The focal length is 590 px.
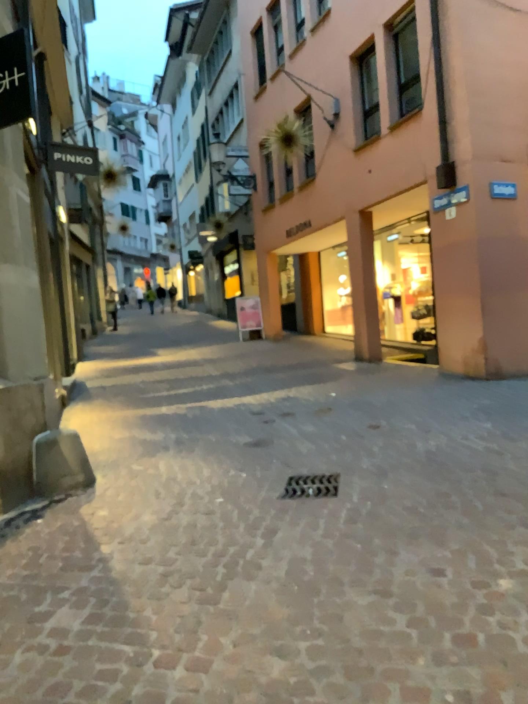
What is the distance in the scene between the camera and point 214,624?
7.68 ft

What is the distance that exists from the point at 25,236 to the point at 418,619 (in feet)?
12.0

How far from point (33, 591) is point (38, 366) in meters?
2.01

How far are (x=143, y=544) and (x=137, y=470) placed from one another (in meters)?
1.35

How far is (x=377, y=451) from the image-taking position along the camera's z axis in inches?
181

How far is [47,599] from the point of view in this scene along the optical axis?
2.63m

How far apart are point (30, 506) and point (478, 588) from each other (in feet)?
8.93

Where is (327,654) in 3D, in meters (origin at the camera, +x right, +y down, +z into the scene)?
(0.23, 1.09, 2.07)

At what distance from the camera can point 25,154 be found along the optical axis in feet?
14.2

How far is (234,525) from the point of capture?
3.31 m

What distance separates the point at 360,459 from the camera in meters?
4.43

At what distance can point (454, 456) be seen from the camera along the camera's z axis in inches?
167

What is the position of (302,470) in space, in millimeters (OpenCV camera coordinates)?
(287, 912, 4273)

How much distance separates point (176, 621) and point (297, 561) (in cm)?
68

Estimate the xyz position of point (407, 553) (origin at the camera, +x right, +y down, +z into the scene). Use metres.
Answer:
(0.68, 0.99, 2.79)

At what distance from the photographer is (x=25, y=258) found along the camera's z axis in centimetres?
434

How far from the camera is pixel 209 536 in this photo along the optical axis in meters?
3.18
